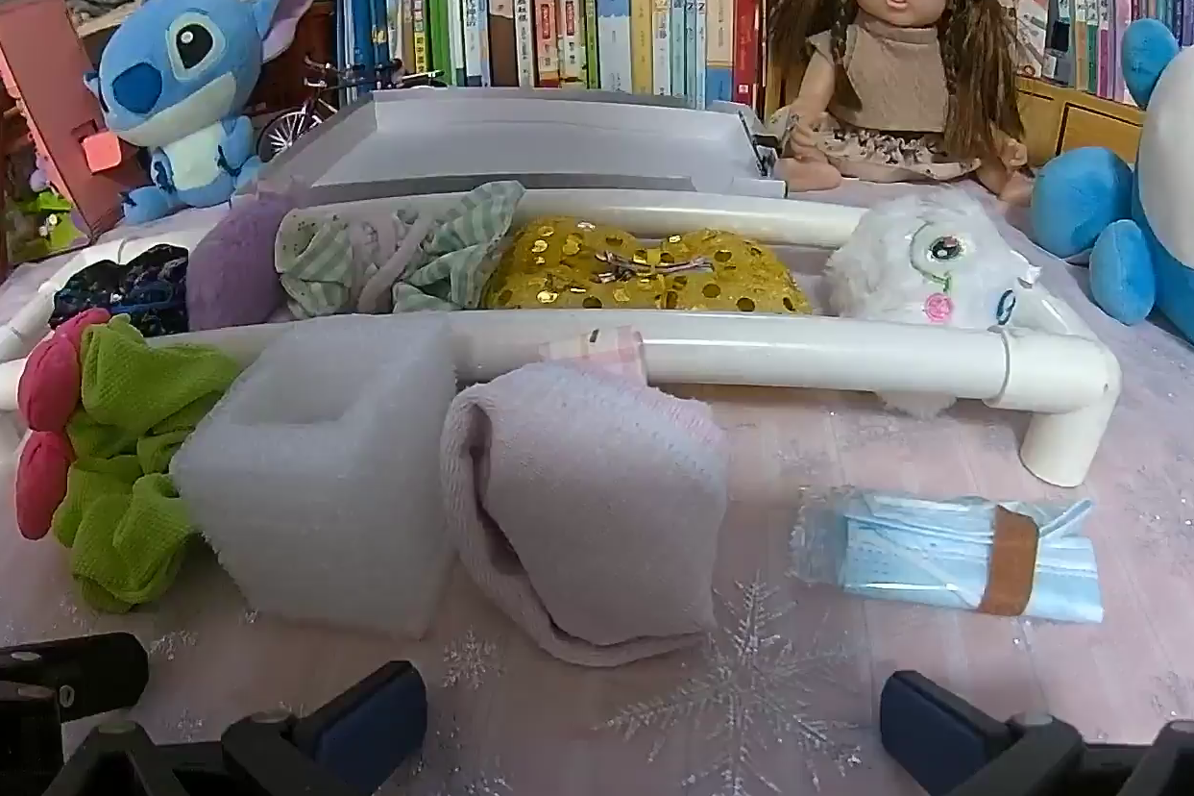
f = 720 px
[request] Check this for me: is the folded lilac towel near column 591, row 518 narrower than 0.1 m? (yes/no)
[reply] Yes
[request] Considering only the vertical axis of the image, is the blue mask pack down or up from the gold sequin pouch?
[reply] Down
[request] Left or right: which way does the white foam block near column 322, row 480 travel to reach the white fluffy toy in this shot?
[reply] Right
